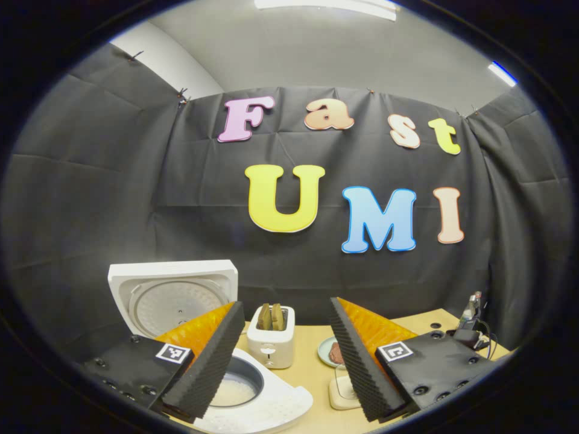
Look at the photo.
**Question:** Find the depth of point (308, 76).
A. 43.8 cm
B. 89.3 cm
C. 182.1 cm
**Answer:** C.

**Question:** what is the distance from camera to point (225, 84) minus the distance to point (269, 280)
A. 379.7 cm
B. 174.7 cm
C. 257.5 cm
D. 118.5 cm
**Answer:** D.

**Question:** Measure the straight-line distance from point (240, 111) to point (308, 76).
A. 305.0 cm
B. 172.5 cm
C. 953.5 cm
D. 539.3 cm
**Answer:** B.

